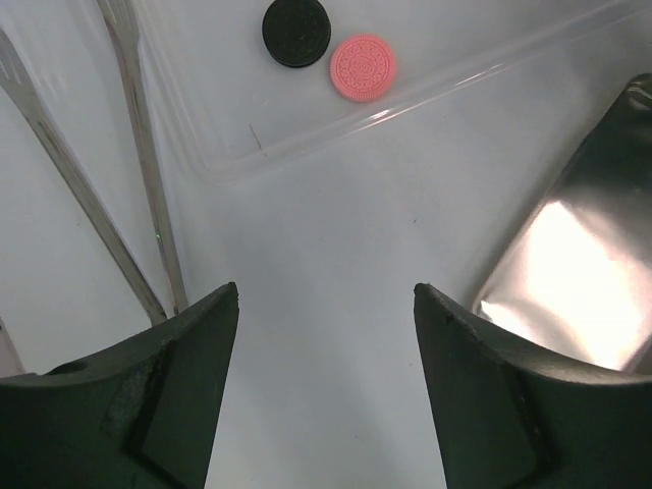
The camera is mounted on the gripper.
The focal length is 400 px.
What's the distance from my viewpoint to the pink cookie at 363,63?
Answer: Looks like 0.263 m.
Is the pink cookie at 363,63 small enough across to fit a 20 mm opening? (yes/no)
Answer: No
